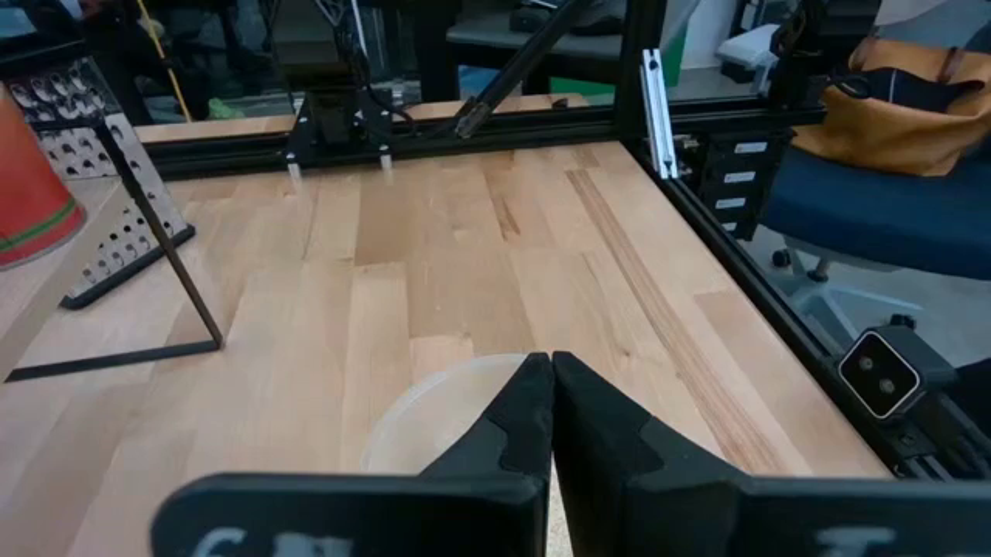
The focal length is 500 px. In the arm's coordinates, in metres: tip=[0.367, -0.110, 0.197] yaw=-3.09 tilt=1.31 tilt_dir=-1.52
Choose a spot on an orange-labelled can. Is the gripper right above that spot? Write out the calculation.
Orange-labelled can: pixel (42, 215)
Spot straight below the gripper: below the image
Error right in the image ~ -0.223 m
Error up in the image ~ 0.127 m
Image right, in the arm's axes = (cos(yaw), sin(yaw)) = (cos(-3.09), sin(-3.09)) = (-0.999, -0.052)
Image up, in the arm's axes = (-sin(yaw), cos(yaw)) = (0.052, -0.999)
Move = error right * image right + error up * image up = -0.223 * (-0.999, -0.052) + 0.127 * (0.052, -0.999) = (0.229, -0.115) m
New position = tip + move = (0.367, -0.110) + (0.229, -0.115) = (0.596, -0.225) m
Distance to move = sqrt(0.229**2 + (-0.115)**2) = 0.256 m
Lined up (within 0.02 m)? 0.256 >= 0.02, so no
